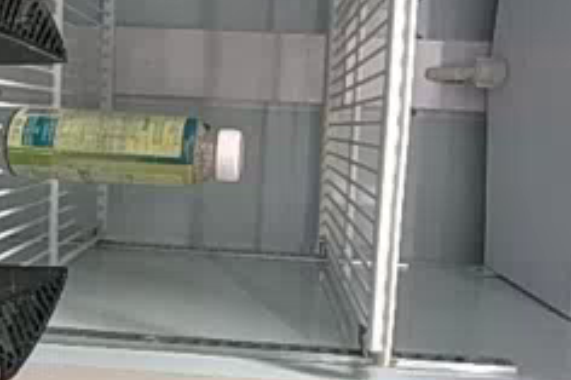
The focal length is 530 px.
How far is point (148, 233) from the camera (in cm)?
69.1
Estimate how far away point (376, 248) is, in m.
0.320
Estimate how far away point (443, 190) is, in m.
0.661
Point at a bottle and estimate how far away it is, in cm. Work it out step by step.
Pixel: (95, 146)
Edge pixels: (5, 141), (241, 157)
Size in pixels = sqrt((241 - 5)^2 + (157 - 141)^2) = 237 px
Physical size: about 17.8 cm
Depth = focal length * physical size / size in pixels = 530 * 17.8 / 237 = 39.8 cm
